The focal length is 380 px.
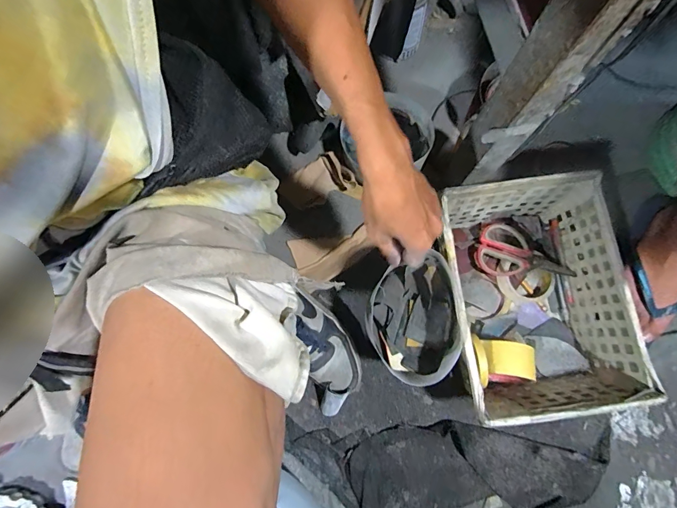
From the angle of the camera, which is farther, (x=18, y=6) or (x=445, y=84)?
(x=445, y=84)

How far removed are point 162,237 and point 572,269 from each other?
0.607 metres

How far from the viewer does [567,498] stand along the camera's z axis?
57.4cm

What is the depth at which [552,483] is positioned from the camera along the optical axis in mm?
582

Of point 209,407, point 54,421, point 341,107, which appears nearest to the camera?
point 209,407

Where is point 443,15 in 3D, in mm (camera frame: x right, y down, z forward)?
(221, -502, 784)

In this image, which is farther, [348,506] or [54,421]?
[348,506]

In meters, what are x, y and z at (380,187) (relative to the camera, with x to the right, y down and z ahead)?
(0.038, -0.061, 0.342)

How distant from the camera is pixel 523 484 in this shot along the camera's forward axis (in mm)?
584

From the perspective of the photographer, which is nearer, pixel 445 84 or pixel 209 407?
pixel 209 407

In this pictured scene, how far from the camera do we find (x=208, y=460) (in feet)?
0.741

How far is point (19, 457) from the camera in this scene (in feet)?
2.068

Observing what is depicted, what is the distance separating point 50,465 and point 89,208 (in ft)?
1.877

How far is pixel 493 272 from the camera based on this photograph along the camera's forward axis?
616 mm

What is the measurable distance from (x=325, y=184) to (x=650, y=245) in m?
0.562

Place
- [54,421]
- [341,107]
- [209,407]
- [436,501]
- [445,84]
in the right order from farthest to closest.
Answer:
[445,84] → [436,501] → [54,421] → [341,107] → [209,407]

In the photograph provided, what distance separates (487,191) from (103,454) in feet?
1.710

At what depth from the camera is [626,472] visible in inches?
23.00

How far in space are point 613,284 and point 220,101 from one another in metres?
0.566

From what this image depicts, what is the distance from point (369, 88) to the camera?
1.050 ft

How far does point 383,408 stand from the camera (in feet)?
2.075

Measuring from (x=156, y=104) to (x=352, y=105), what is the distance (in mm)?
161

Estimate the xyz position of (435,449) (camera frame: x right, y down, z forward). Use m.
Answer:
(0.156, 0.316, 0.609)
